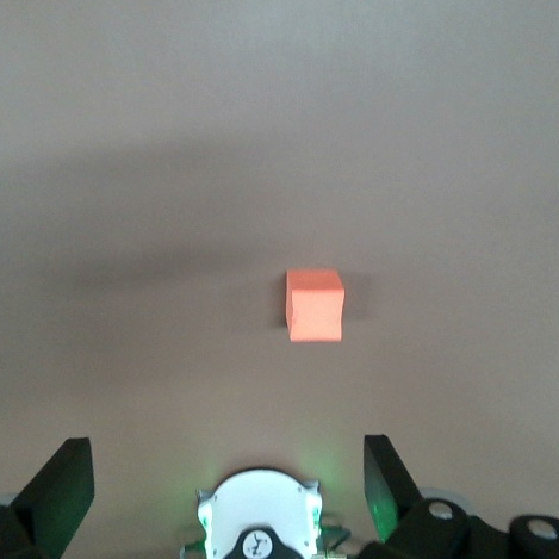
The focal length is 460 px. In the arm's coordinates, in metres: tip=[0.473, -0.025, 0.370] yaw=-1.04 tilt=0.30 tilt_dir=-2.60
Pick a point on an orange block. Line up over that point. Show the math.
Orange block: pixel (312, 290)
Spot straight below the gripper: (244, 188)
Error right in the picture ≈ 0.074 m
Error up in the picture ≈ -0.099 m
Picture right, in the arm's axes = (cos(yaw), sin(yaw)) = (cos(-1.04), sin(-1.04)) = (0.506, -0.862)
Picture up, in the arm's axes = (-sin(yaw), cos(yaw)) = (0.862, 0.506)
Move = error right * picture right + error up * picture up = 0.074 * (0.506, -0.862) + (-0.099) * (0.862, 0.506) = (-0.048, -0.114) m
Target = tip + move = (0.473, -0.025) + (-0.048, -0.114) = (0.425, -0.139) m
Distance to move = sqrt((-0.048)^2 + (-0.114)^2) = 0.124 m
Lined up before the move (within 0.02 m)? 0.124 >= 0.02, so no
